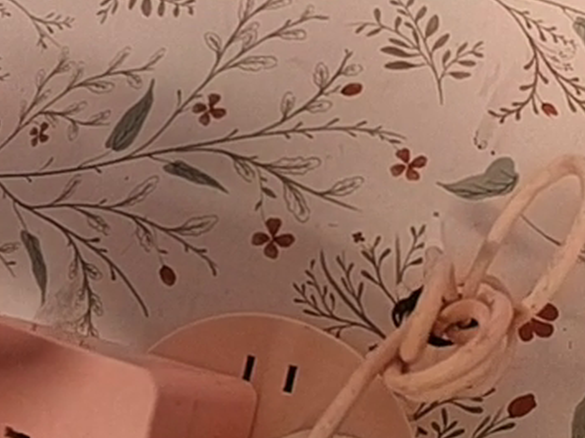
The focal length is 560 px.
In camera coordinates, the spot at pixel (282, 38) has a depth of 22.6 cm.
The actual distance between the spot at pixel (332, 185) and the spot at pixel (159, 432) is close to 12.0 cm.
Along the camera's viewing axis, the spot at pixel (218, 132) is 21.9 cm out.
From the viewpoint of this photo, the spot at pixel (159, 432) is 9.9 cm away.
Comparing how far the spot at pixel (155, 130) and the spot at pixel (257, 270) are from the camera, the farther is the spot at pixel (155, 130).
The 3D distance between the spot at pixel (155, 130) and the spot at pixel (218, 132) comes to 2.8 cm.
